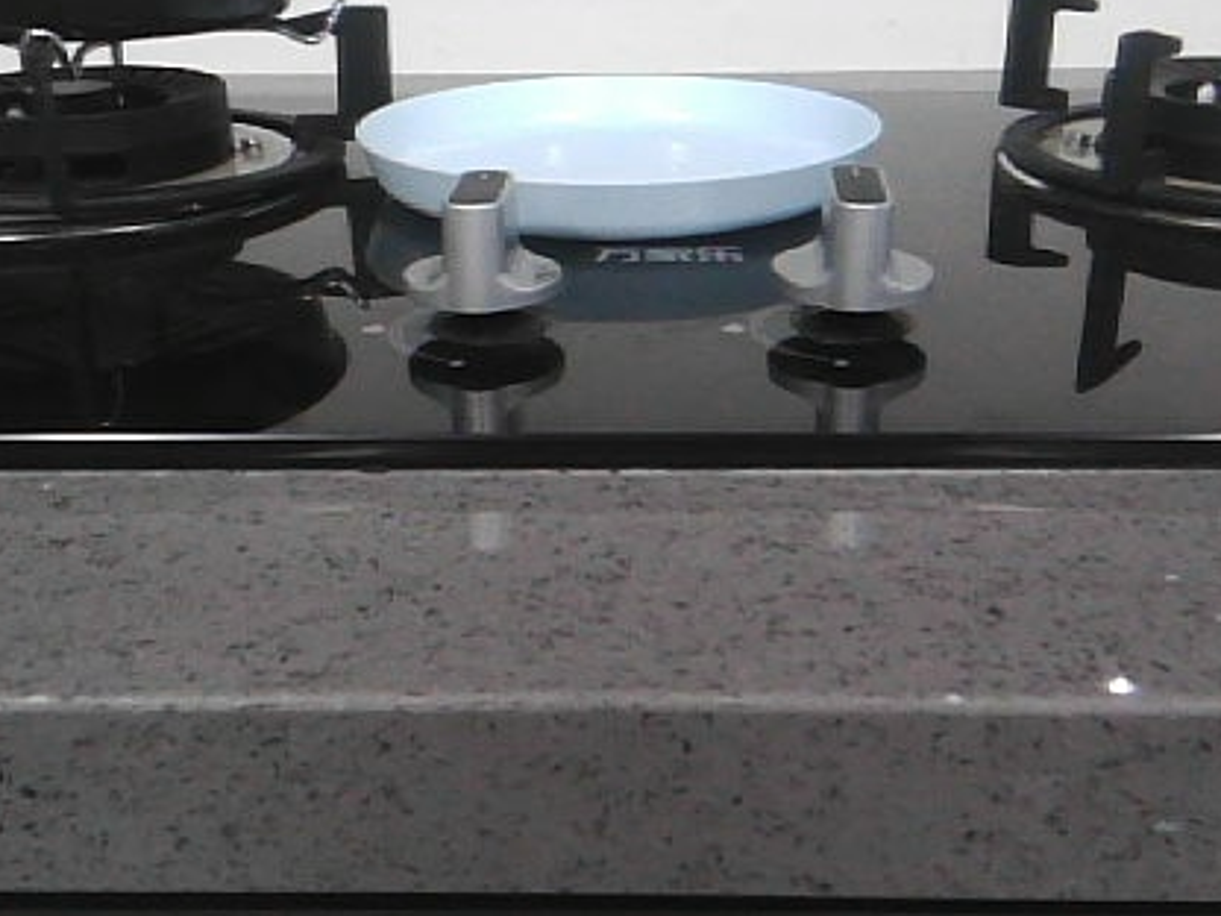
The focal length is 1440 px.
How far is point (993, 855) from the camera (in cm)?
24.4
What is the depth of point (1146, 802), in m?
0.239
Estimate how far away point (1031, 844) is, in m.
0.243
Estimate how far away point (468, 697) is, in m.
0.236
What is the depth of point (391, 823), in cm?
24.4
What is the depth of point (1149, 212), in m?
0.464
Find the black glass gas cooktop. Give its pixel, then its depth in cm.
(870, 330), 36.2 cm
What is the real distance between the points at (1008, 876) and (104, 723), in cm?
15.4
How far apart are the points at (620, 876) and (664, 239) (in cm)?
23.9
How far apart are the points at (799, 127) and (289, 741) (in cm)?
38.0
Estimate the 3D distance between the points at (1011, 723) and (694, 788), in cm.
5.3
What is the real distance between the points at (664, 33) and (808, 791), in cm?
61.1
